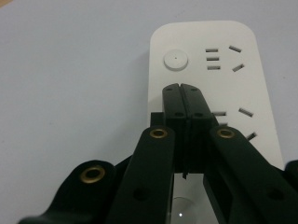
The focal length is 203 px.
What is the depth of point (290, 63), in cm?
15.7
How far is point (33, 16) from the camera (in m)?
0.196
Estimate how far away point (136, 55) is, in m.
0.166
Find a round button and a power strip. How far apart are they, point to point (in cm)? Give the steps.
Round button: pixel (176, 60), depth ≈ 12.6 cm
Power strip: pixel (252, 88), depth ≈ 11.7 cm
Gap across the image ≈ 4.7 cm
Depth gap = 12.6 − 11.7 = 0.9 cm
Total distance = √(gap across the image² + depth gap²) = √(4.7² + 0.9²) = 4.8 cm
